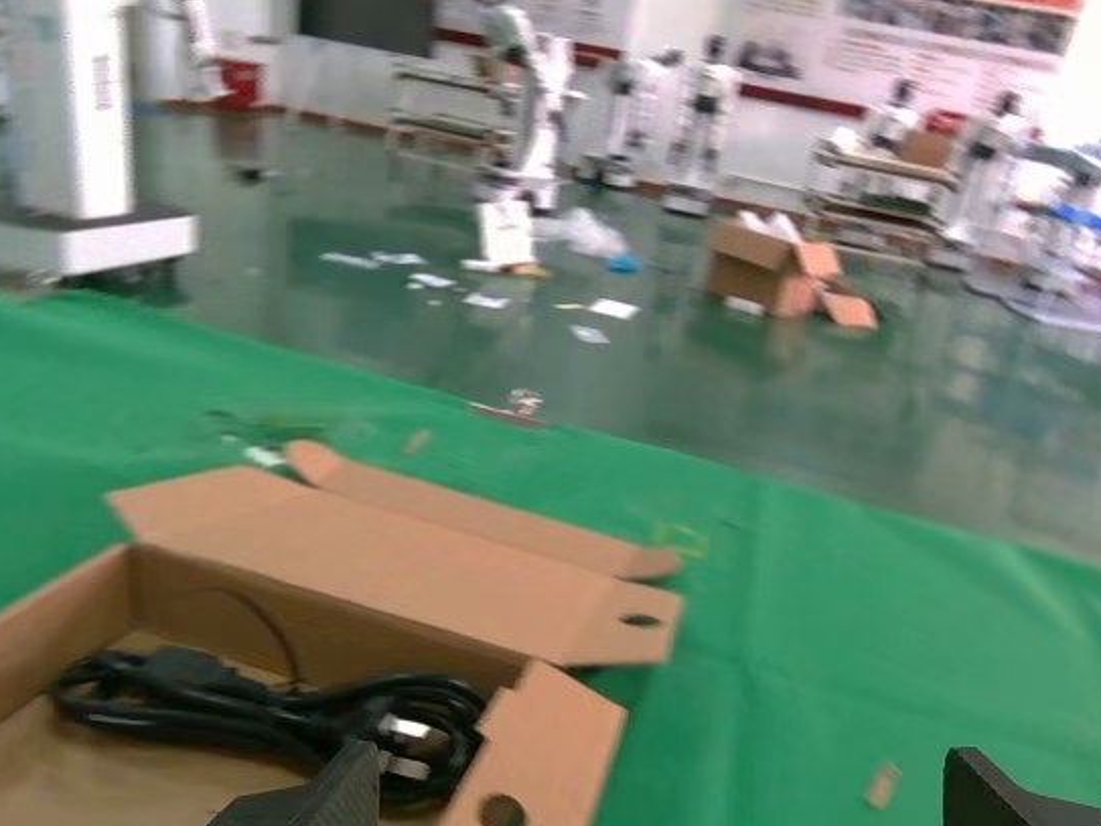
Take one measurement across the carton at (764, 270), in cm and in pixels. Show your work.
Actual size ≈ 59.1 cm
Edge pixels: (712, 258), (818, 284)
Size in pixels = √((818 − 712)² + (284 − 258)²) = 109 px
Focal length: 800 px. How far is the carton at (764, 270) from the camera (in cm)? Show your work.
Distance = focal length × actual size ÷ size in pixels = 800 × 59.1 ÷ 109 = 433.8 cm
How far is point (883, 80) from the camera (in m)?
5.316
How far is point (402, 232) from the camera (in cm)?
441.7
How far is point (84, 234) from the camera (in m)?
2.503
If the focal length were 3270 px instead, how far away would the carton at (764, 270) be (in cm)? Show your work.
Distance = focal length × actual size ÷ size in pixels = 3270 × 59.1 ÷ 109 = 1773.0 cm
